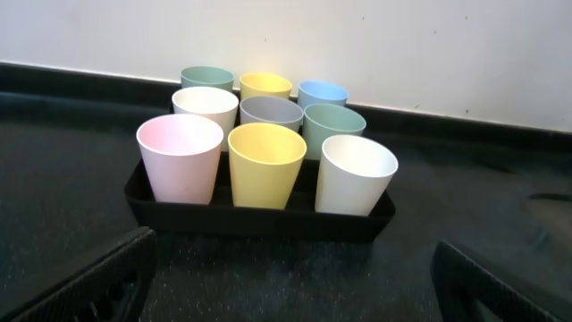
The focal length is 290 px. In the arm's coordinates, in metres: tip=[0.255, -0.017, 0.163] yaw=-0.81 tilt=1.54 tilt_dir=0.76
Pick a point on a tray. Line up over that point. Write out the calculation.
Tray: at (259, 222)
Spot straight below the gripper: below the picture
Error right in the picture ≈ -0.013 m
Error up in the picture ≈ 0.140 m
Picture right, in the arm's axes = (cos(yaw), sin(yaw)) = (cos(-0.81), sin(-0.81)) = (0.689, -0.724)
Picture up, in the arm's axes = (-sin(yaw), cos(yaw)) = (0.724, 0.689)
Move = error right × picture right + error up × picture up = -0.013 × (0.689, -0.724) + 0.140 × (0.724, 0.689) = (0.092, 0.106) m
New position = tip + move = (0.255, -0.017) + (0.092, 0.106) = (0.347, 0.089) m
Length of the move = √(0.092² + 0.106²) = 0.140 m
Lined up already (within 0.02 m)? 0.140 ≥ 0.02, so no
